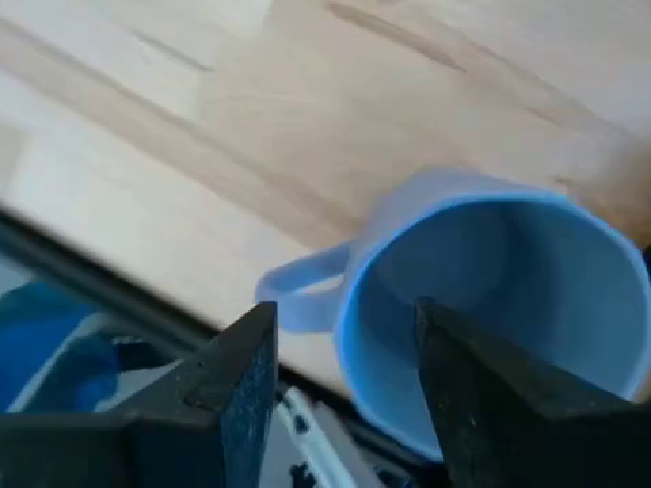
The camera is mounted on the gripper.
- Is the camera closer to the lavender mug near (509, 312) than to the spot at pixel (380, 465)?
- Yep
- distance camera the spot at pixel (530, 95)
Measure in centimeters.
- Approximately 20 cm
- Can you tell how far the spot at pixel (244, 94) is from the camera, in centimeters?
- Approximately 21 cm
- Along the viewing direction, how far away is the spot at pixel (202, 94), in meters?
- Approximately 0.21 m
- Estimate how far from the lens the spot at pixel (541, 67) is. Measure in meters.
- Approximately 0.19 m
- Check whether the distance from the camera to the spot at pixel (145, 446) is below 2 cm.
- Nope
